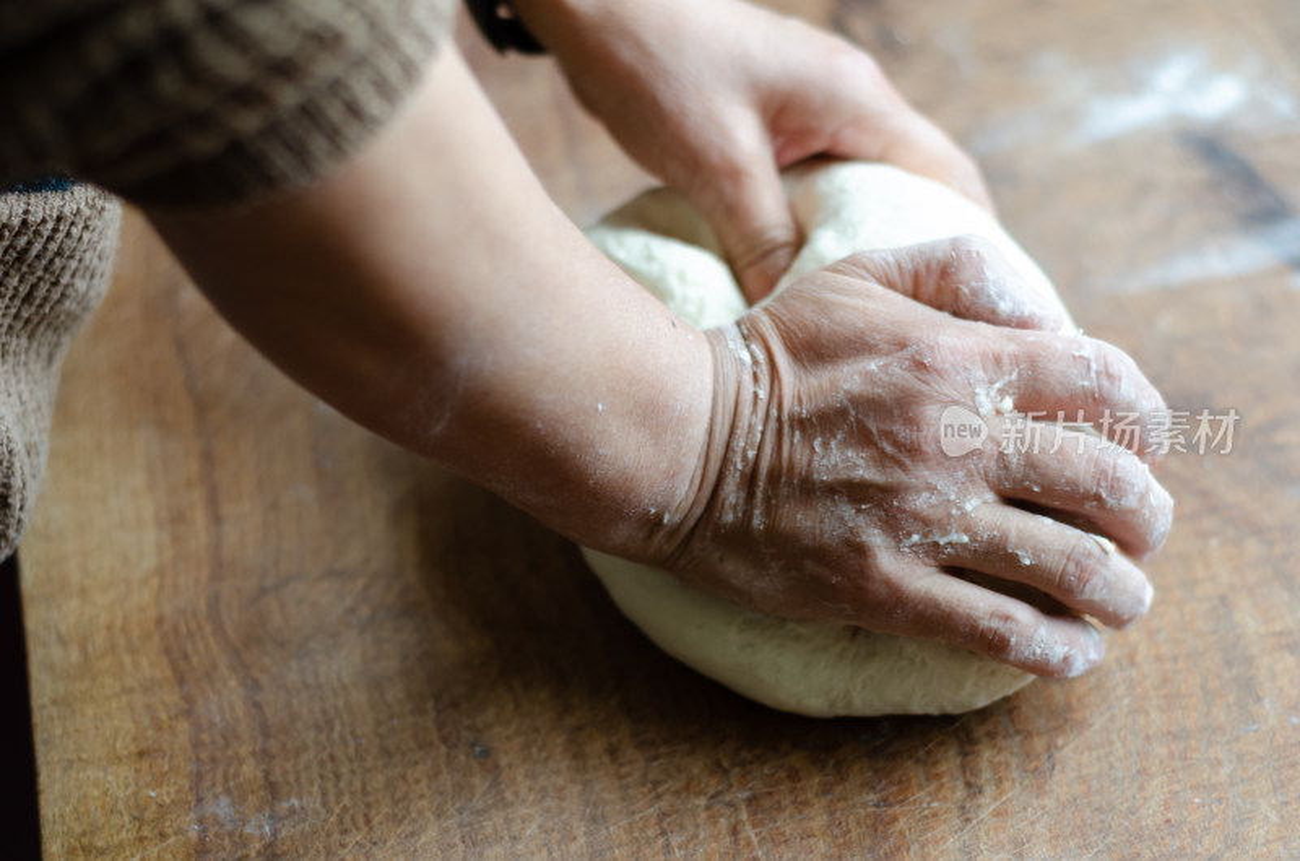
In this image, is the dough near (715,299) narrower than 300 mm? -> Yes
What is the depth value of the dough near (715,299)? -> Depth: 559 mm.
